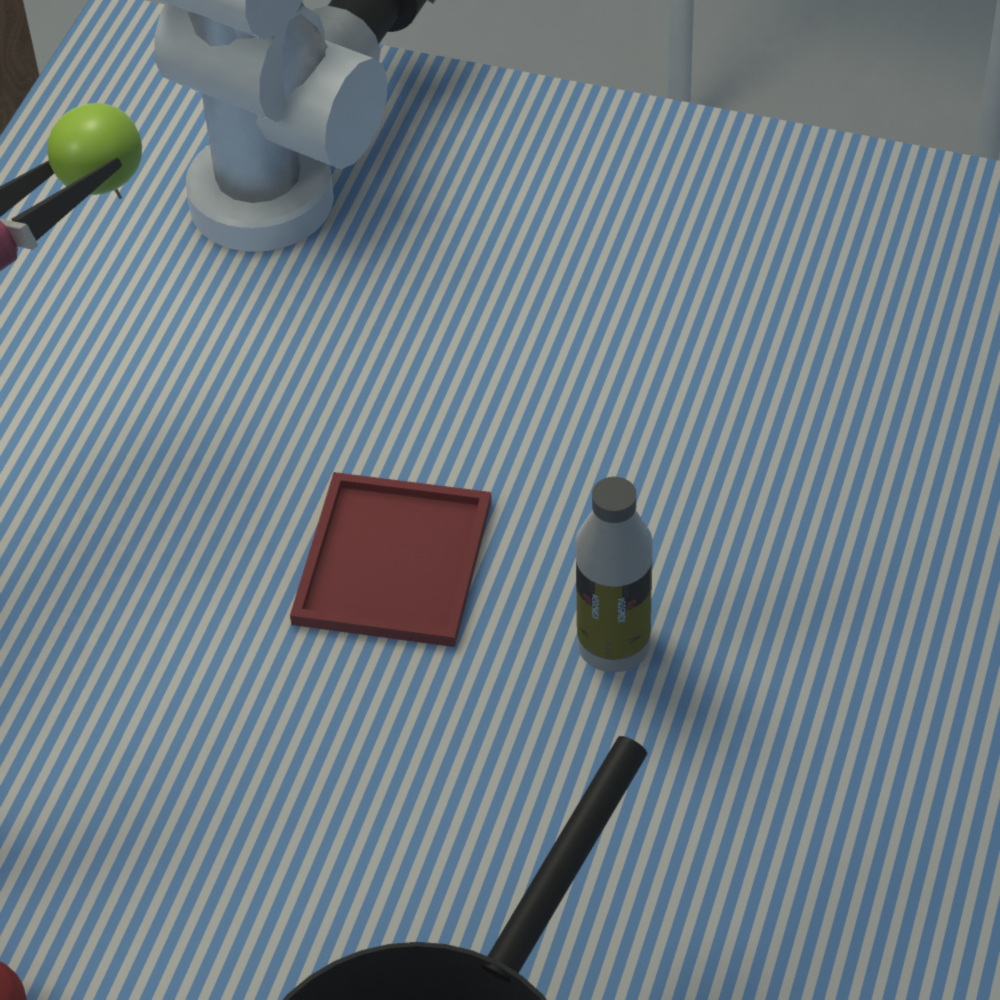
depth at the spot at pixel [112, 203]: 2.16 meters
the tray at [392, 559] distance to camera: 1.90 meters
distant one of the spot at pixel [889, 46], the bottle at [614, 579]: the spot at pixel [889, 46]
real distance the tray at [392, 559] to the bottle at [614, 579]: 0.22 meters
